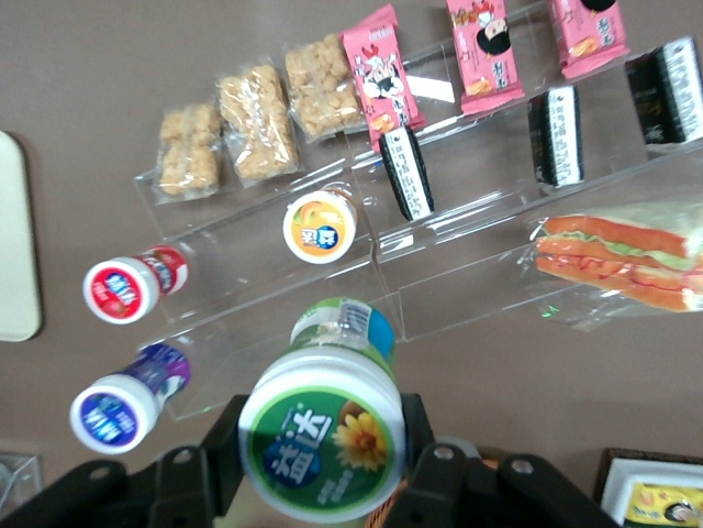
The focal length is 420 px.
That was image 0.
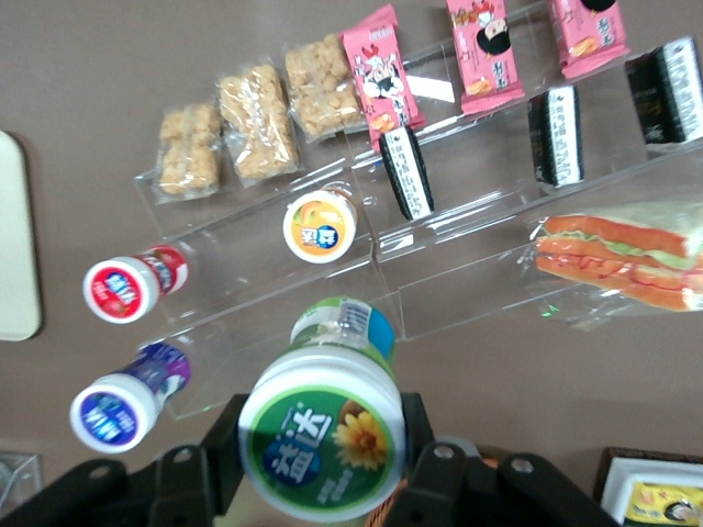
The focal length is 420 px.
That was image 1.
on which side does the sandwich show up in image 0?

Right.

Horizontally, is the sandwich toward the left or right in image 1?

Right.

